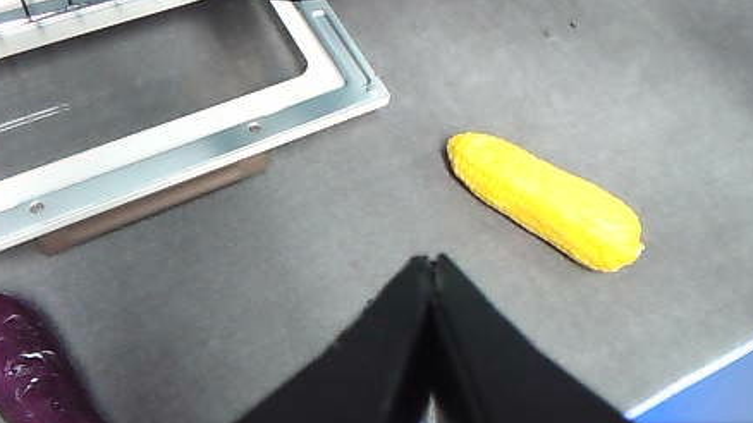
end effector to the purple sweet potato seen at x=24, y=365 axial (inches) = 8
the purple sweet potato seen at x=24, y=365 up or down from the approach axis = down
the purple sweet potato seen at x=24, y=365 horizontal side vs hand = left
